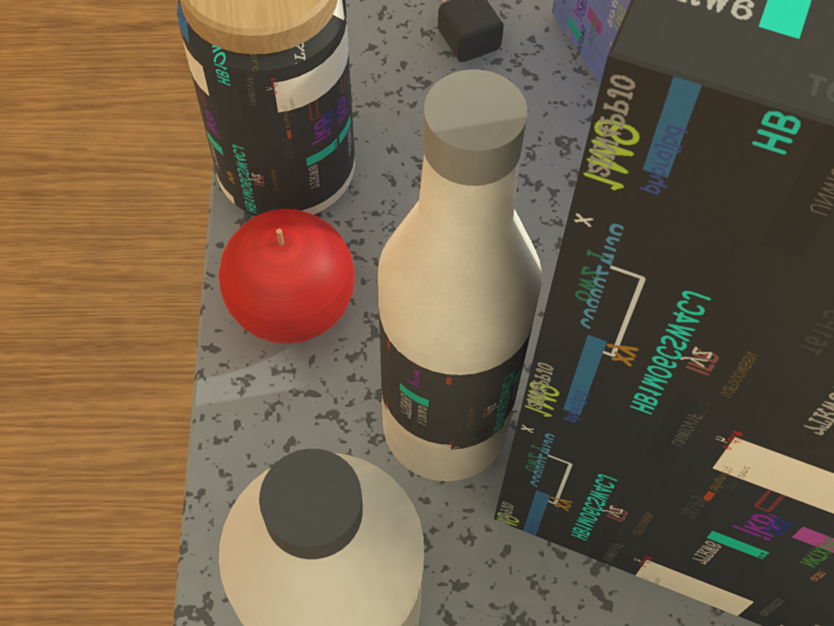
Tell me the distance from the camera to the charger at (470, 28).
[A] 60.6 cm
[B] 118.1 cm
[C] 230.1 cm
A
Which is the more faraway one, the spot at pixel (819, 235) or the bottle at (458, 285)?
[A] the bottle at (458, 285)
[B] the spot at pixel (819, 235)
A
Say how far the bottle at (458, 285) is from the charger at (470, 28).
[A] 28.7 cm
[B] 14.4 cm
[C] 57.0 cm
A
